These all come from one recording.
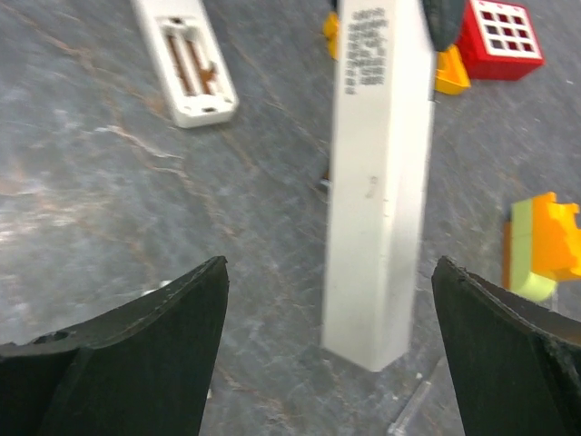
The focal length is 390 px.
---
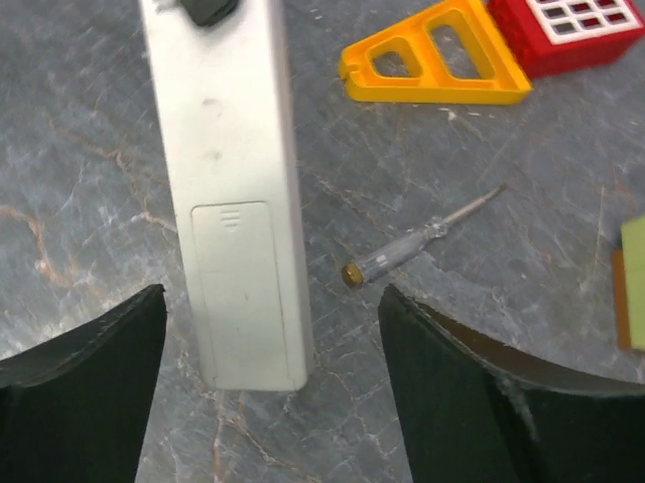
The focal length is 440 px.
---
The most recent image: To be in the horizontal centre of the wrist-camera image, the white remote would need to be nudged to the right.
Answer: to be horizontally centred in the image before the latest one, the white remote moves left.
